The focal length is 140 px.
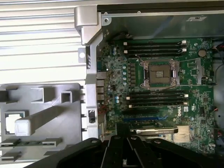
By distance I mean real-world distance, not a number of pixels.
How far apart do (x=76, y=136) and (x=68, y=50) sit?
0.773ft

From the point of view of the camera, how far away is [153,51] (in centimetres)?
35.9

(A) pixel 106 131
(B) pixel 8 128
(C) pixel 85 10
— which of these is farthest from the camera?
(B) pixel 8 128

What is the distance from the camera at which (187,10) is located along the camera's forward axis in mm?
207

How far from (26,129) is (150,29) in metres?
0.31

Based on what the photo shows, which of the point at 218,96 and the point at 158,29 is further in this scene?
the point at 218,96

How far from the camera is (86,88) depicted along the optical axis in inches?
8.14

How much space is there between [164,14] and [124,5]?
0.209 ft

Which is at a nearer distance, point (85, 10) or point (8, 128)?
point (85, 10)

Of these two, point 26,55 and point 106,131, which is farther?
point 26,55

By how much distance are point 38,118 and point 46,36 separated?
8.96 inches

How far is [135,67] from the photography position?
0.36 metres

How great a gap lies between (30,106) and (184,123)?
417 millimetres

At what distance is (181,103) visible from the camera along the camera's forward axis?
349mm

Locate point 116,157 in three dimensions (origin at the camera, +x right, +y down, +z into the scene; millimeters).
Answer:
(2, 41, 79)

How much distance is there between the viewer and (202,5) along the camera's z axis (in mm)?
207

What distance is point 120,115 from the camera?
36.3 centimetres

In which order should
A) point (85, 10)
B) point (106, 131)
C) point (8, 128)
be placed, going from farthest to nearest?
point (8, 128) > point (106, 131) > point (85, 10)

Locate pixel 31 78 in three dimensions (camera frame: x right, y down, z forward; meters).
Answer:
(-0.220, -0.020, 0.374)

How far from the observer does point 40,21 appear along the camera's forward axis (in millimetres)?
373

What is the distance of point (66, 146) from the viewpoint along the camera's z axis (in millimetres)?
366

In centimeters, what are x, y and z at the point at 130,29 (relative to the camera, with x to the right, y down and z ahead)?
(3.8, -11.7, 28.6)

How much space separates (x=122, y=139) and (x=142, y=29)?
0.25 meters
